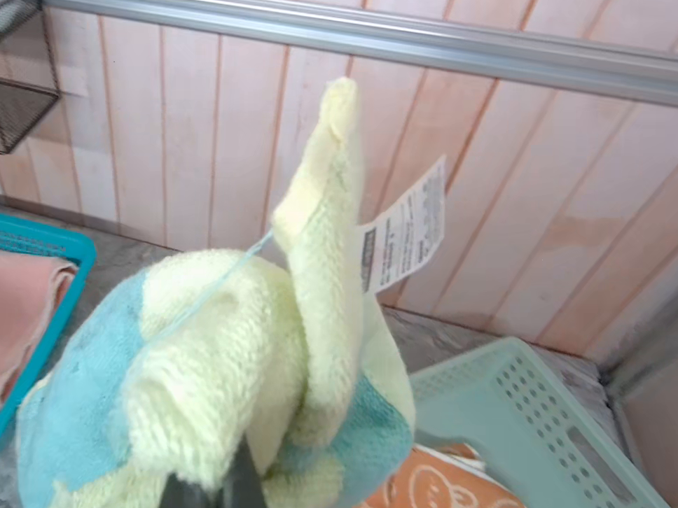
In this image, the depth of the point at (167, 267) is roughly 4.3 inches.
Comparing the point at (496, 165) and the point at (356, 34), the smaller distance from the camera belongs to the point at (356, 34).
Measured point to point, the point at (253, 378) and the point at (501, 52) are 17.5 inches apart.
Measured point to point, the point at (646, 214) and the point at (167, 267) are 23.8 inches apart.
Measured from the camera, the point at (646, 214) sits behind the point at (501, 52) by 5.7 inches.
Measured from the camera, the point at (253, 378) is 3.4 inches away.
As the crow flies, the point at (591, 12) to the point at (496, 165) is 6.4 inches.
